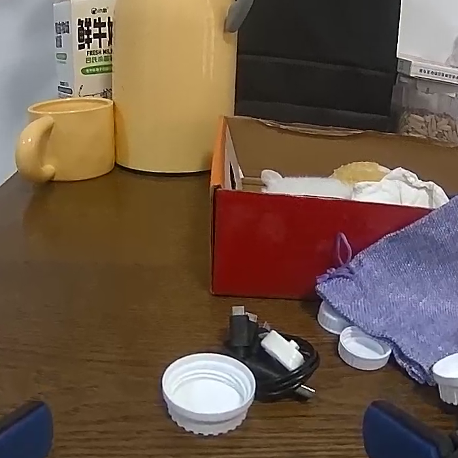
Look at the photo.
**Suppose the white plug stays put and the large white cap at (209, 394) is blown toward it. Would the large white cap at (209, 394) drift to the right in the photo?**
yes

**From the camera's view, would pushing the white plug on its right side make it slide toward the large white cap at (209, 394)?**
yes

